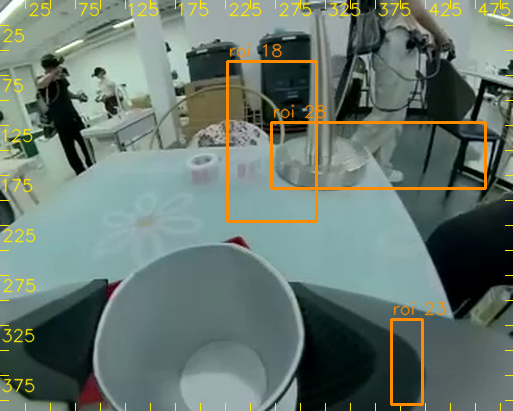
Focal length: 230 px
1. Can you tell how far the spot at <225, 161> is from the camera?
1.4 feet
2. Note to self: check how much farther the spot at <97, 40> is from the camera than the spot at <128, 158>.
9.3 feet
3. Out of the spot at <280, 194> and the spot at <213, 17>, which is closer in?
The spot at <280, 194>
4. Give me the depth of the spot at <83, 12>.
8.1 feet
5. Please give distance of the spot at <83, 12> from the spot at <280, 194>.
17.0 feet
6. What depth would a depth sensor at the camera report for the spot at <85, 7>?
7.7 feet
